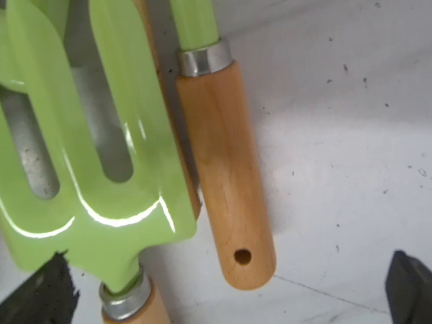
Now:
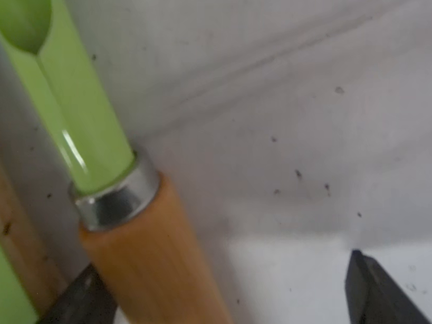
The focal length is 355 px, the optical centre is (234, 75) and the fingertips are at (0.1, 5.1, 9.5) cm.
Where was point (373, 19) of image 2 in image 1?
out of view
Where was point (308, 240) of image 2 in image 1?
[349, 124]
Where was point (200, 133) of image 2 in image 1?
[281, 29]
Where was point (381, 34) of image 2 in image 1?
out of view
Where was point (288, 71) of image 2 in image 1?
out of view
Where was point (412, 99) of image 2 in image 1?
[427, 15]
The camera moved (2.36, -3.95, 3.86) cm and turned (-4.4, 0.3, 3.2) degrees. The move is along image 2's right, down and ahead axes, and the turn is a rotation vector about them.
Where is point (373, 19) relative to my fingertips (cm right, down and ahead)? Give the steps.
Match in image 1: out of view, so can't triangulate
Depth by eye ~ 8.1 cm
Right of the camera = (x - centre x) * depth / focal length = (373 - 234) * 8.1 / 355 = 3.2 cm
Down from the camera = (y - centre y) * depth / focal length = (19 - 75) * 8.1 / 355 = -1.3 cm
From the fingertips = (right, down, depth) - fingertips = (3.2, -1.3, 8.1) - (0.1, 5.1, 9.5) = (3.1, -6.4, -1.4) cm
Between the fingers? no
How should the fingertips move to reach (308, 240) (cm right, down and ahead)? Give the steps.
Match in image 1: (349, 124)
Lens distortion: small
With the camera's turn undone = (349, 124) rotated by (4.4, -0.3, -3.2) degrees = (348, 90)
Shift in y = 90 - 240 = -150 px
Pixels from centre = 90 - 75 = 15 px
Depth = (focal length * move down - pixels from centre * move ahead) / shift = (355 * (-3.95) - 15 * 3.86) / (-150) = (-1402.25 - 57.9) / (-150) = -1460.15 / (-150) = 9.7 cm
Right of the camera ~ 2.0 cm
Down from the camera ~ 4.2 cm
From the fingertips = (right, down, depth) - fingertips = (2.0, 4.2, 9.7) - (0.1, 5.1, 9.5) = (1.9, -0.9, 0.2) cm
Between the fingers? maybe
